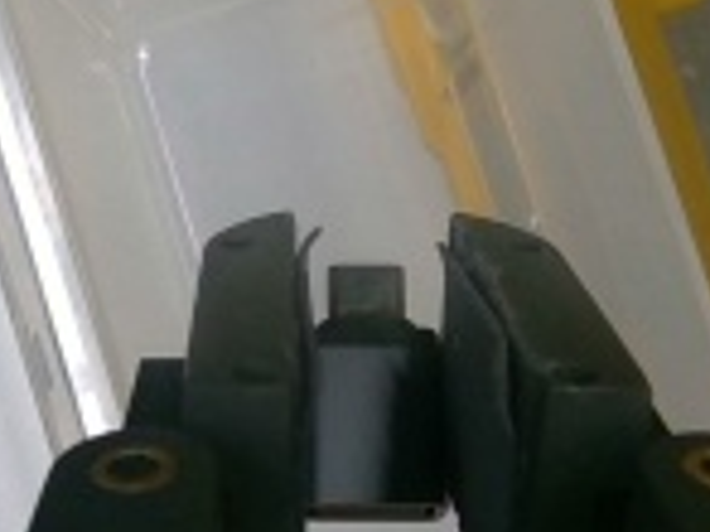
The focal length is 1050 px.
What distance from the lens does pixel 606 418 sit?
75 millimetres

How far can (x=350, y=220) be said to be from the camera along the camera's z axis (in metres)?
0.412

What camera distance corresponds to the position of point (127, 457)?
7.1cm

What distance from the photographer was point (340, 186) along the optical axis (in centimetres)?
41.1

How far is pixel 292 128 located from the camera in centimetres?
41.0

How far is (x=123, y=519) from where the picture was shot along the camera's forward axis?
0.064 m

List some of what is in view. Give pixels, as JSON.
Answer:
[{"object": "drawer", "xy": [65, 16]}, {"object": "small black block", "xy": [369, 403]}]

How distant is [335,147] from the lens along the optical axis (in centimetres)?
41.1

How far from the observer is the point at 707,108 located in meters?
0.214
